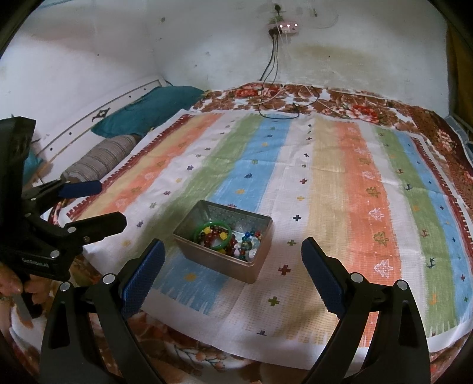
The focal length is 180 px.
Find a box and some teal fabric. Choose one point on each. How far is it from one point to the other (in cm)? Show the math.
Box: pixel (240, 220), depth ≈ 31.9 cm
Teal fabric: pixel (160, 104), depth ≈ 88.0 cm
Offset in the image plane ≈ 70.3 cm
Depth offset = 88.0 - 31.9 = 56.1 cm
Distance = √(offset in the image plane² + depth offset²) = √(70.3² + 56.1²) = 89.9 cm
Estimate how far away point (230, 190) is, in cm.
43.9
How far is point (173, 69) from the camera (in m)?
1.088
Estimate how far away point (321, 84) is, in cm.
82.8
